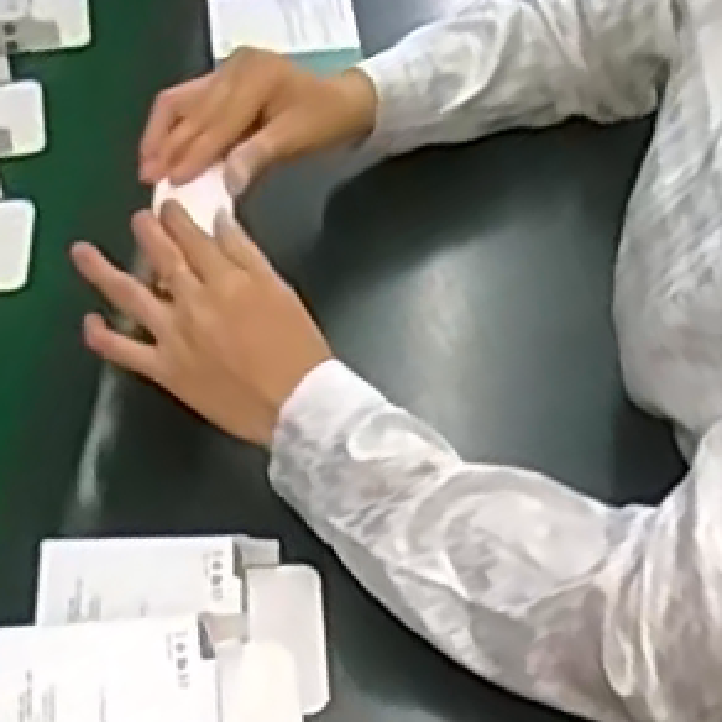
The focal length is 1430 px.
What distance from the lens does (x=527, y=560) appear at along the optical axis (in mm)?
640

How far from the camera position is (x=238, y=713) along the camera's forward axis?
0.606 m

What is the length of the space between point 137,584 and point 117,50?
0.520m

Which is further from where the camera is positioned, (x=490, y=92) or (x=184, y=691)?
(x=490, y=92)

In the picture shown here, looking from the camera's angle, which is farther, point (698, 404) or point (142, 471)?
point (142, 471)

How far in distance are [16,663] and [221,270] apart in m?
0.224

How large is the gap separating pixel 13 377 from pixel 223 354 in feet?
0.599

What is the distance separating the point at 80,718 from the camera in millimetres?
590

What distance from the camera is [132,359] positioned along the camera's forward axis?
718mm

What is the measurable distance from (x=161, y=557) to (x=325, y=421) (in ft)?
0.342

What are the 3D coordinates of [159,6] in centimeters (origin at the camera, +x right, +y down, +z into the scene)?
(-15.4, -26.9, 110.6)

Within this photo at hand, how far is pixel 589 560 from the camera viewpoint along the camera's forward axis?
632 mm

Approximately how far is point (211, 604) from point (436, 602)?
0.105 m

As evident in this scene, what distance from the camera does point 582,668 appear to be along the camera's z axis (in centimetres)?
63.2

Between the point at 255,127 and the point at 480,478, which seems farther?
the point at 255,127

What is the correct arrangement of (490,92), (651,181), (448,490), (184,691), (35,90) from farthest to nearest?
(35,90) → (490,92) → (651,181) → (448,490) → (184,691)

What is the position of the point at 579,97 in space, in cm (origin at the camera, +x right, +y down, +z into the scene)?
(13.8, -16.7, 94.7)

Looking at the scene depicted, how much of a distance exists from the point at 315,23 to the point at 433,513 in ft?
1.670

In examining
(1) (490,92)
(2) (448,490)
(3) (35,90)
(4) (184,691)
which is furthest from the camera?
(3) (35,90)

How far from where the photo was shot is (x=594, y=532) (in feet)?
2.137

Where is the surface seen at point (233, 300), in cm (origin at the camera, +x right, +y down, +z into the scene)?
(-6.3, -3.0, 70.4)

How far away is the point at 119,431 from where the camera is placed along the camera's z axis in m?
0.795

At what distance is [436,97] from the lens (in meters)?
0.893
